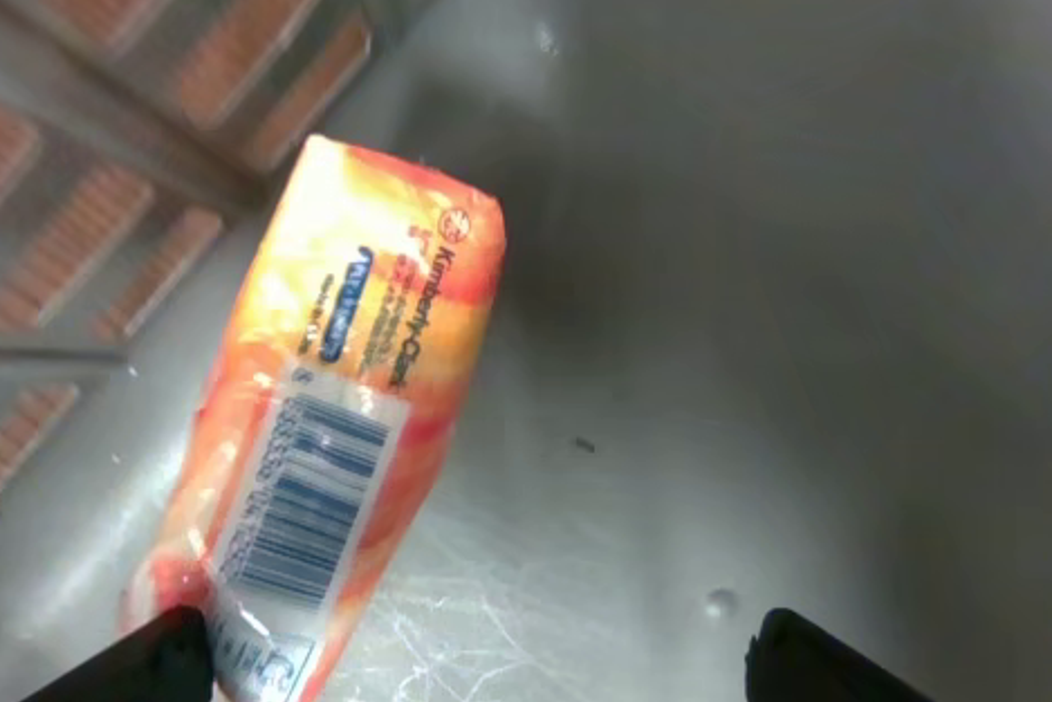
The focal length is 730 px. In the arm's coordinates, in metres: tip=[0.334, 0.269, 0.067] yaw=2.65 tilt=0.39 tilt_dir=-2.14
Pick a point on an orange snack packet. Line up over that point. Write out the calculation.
Orange snack packet: at (366, 297)
Going straight down, the gripper lands at: (460, 546)
Offset right in the picture ≈ -0.012 m
Offset up in the picture ≈ 0.045 m
Picture right, in the arm's axes = (cos(yaw), sin(yaw)) = (cos(2.65), sin(2.65)) = (-0.882, 0.472)
Picture up, in the arm's axes = (-sin(yaw), cos(yaw)) = (-0.472, -0.882)
Move = offset right * picture right + offset up * picture up = -0.012 * (-0.882, 0.472) + 0.045 * (-0.472, -0.882) = (-0.011, -0.045) m
Goal = tip + move = (0.334, 0.269) + (-0.011, -0.045) = (0.323, 0.224) m
Distance to move = sqrt((-0.011)^2 + (-0.045)^2) = 0.046 m
Lined up already (within 0.02 m)? 0.046 >= 0.02, so no
